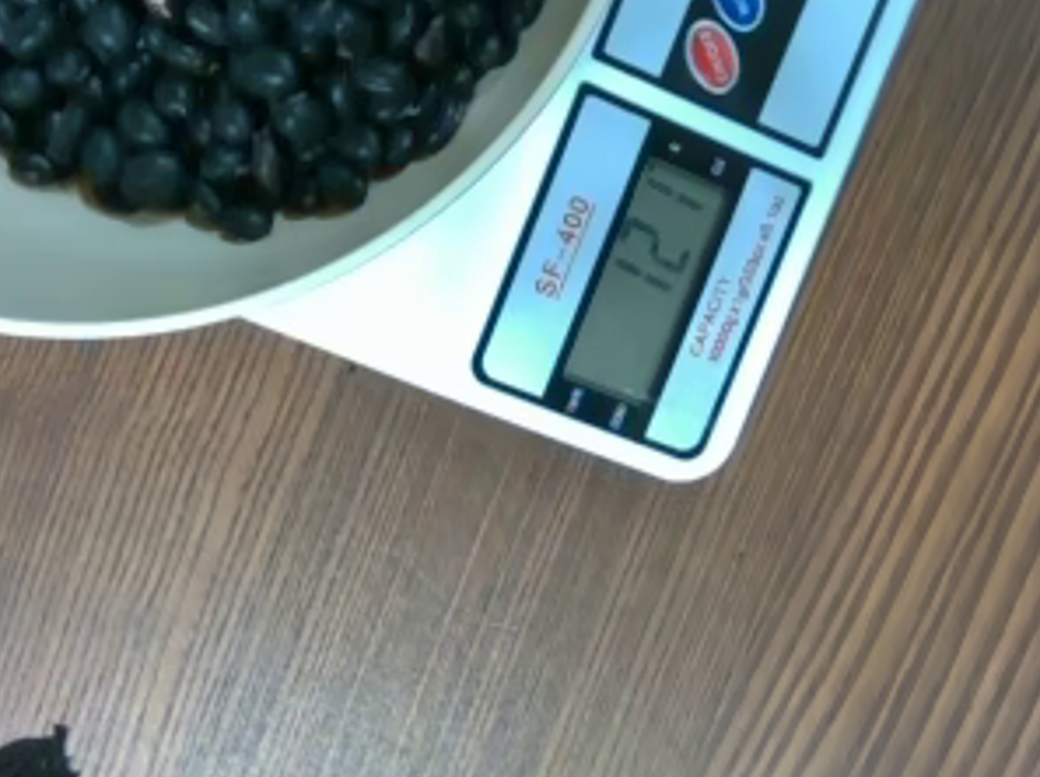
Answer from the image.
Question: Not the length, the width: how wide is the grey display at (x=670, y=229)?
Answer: Approx. 2.0 centimetres

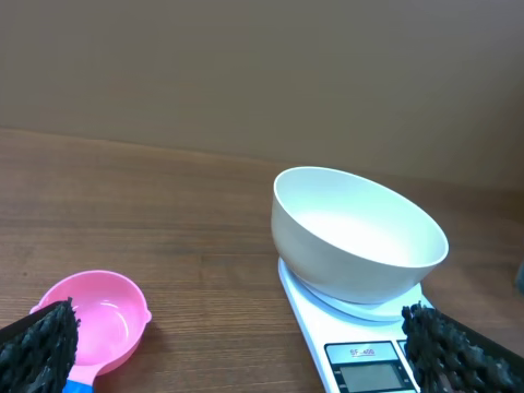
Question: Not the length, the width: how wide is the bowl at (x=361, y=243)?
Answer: Approx. 13.7 centimetres

